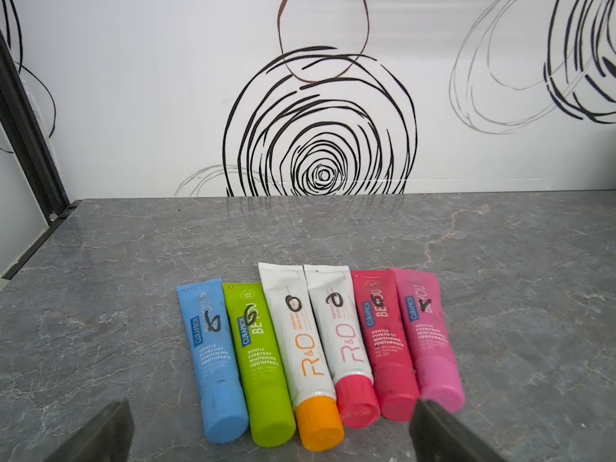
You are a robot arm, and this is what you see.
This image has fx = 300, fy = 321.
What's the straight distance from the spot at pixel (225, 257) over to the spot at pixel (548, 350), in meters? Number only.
0.310
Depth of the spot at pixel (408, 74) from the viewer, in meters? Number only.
0.463
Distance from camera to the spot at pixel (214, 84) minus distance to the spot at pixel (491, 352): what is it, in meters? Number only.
0.144
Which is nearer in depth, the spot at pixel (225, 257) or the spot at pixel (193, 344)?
spot at pixel (193, 344)
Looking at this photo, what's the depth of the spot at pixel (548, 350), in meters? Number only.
0.279
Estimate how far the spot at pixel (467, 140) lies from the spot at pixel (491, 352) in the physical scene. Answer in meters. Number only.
0.363
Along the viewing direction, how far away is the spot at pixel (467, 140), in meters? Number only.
0.531
